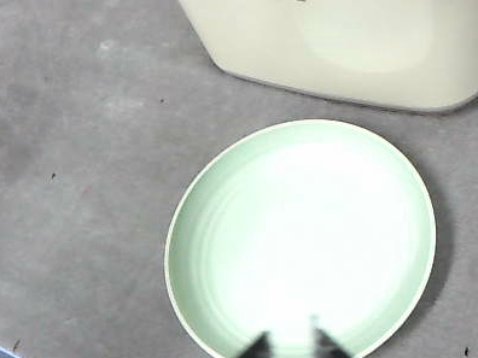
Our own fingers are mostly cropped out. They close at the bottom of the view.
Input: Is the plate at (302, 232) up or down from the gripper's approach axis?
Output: For pointing at the plate at (302, 232), the required vertical shift in the gripper frame is down.
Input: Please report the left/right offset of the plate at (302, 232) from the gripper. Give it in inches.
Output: Just about 0.3 in right.
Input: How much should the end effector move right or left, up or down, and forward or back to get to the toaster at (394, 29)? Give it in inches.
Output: Should be 2.5 in right, 2.8 in up and 9.8 in forward.
